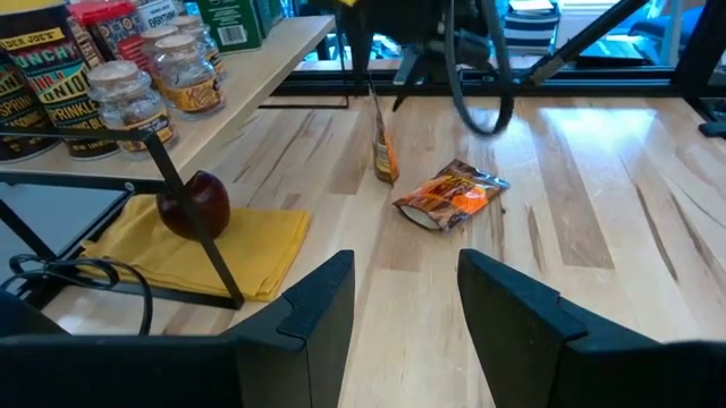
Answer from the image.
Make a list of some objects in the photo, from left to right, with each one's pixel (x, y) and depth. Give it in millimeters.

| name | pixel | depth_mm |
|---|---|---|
| black cylindrical can | [40, 42] | 211 |
| red lidded container | [116, 27] | 294 |
| glass spice jar | [126, 98] | 236 |
| glass spice jar | [150, 36] | 297 |
| glass spice jar | [188, 78] | 288 |
| glass spice jar | [194, 26] | 324 |
| dark red apple | [210, 197] | 372 |
| green box | [234, 25] | 423 |
| yellow cloth | [259, 247] | 385 |
| orange snack bag | [386, 168] | 454 |
| orange snack bag | [459, 190] | 414 |

